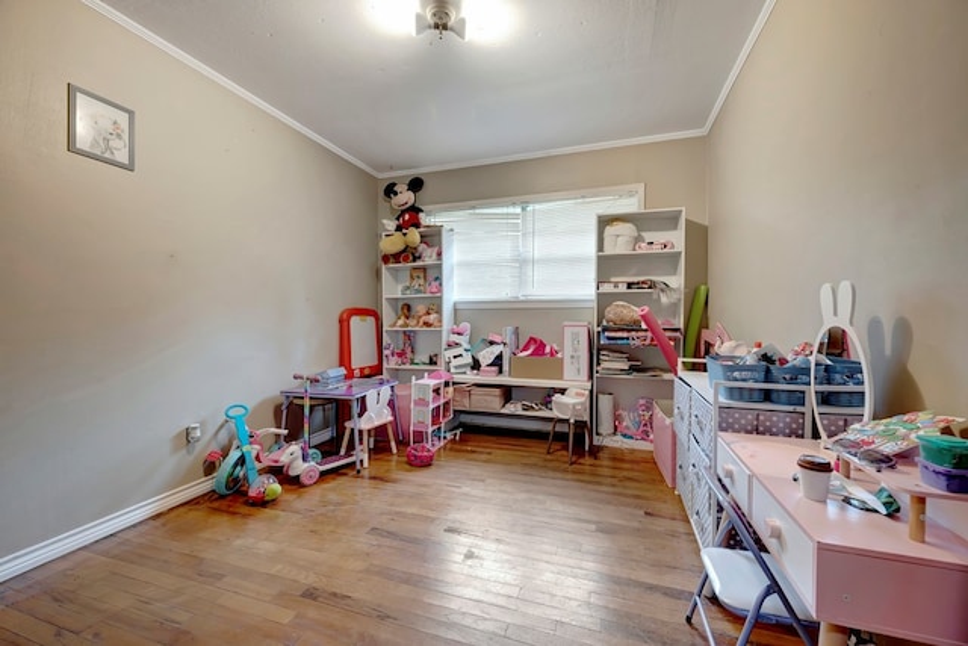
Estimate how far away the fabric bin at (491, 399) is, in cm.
345.5
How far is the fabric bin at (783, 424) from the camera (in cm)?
139.6
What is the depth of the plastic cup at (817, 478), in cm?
85.2
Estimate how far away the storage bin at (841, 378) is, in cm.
126.0
